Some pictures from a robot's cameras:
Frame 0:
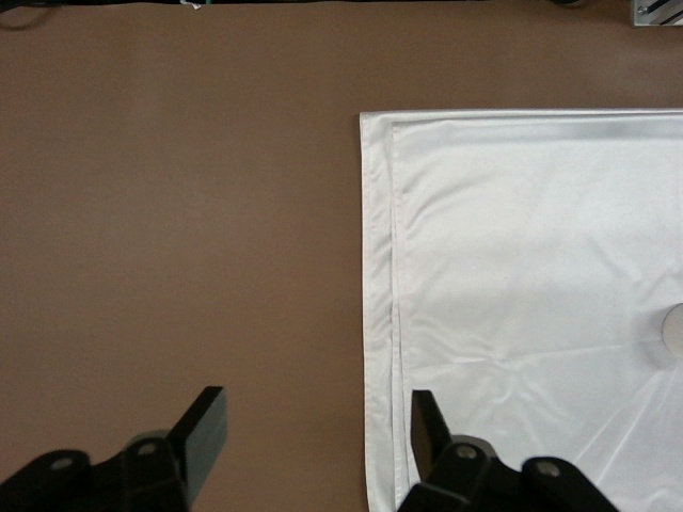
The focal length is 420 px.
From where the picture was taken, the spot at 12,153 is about 55.1 cm away.
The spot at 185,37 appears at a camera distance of 55.8 cm.
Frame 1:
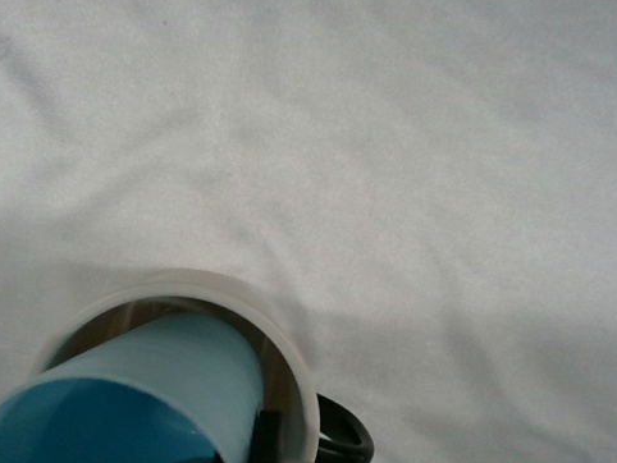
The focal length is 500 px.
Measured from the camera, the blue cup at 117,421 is 18.0 cm away.
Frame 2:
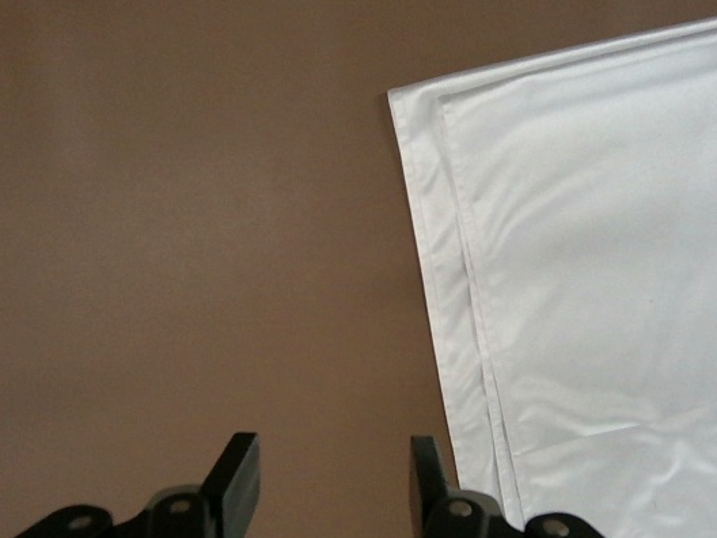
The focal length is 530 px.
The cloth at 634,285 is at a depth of 49.6 cm.
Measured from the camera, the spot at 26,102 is 48.0 cm away.
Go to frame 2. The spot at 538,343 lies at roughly 50.4 cm from the camera.
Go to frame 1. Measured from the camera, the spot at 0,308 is 22.2 cm away.
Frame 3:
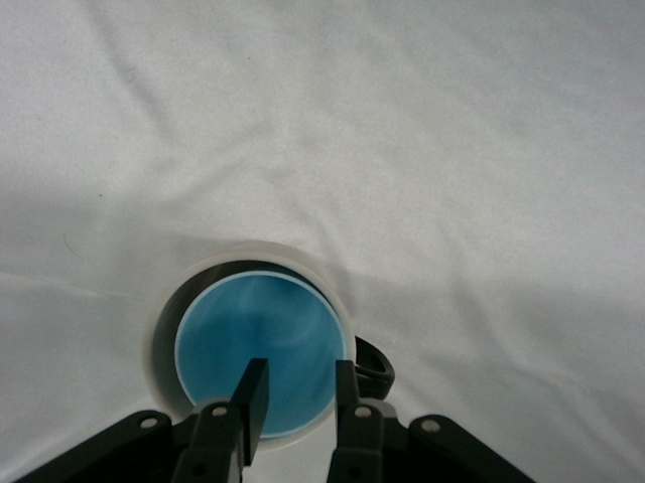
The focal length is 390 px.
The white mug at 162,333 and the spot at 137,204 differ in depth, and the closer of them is the white mug at 162,333.
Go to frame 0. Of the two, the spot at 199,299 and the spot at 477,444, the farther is the spot at 199,299.
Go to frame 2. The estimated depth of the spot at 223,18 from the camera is 47.0 cm.
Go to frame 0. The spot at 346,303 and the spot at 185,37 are 42.7 cm apart.
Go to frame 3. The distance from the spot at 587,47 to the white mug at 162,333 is 30.8 cm.
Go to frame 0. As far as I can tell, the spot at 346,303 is 59.6 cm from the camera.
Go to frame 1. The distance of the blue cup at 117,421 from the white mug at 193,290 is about 6.1 cm.
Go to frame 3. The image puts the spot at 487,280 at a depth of 26.6 cm.
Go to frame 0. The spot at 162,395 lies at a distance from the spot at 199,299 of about 14.7 cm.
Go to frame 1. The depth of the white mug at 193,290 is 21.4 cm.
